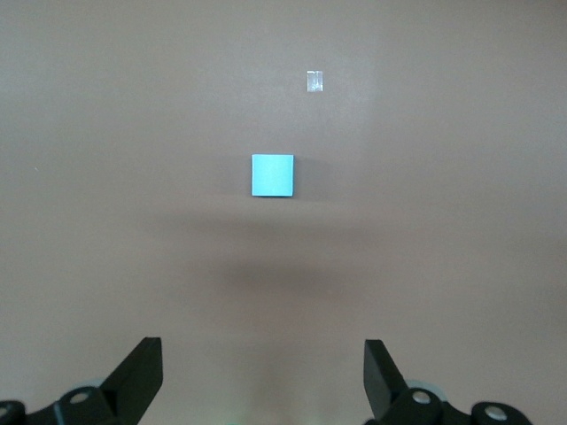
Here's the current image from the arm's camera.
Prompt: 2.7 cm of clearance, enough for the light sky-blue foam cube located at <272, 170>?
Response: no

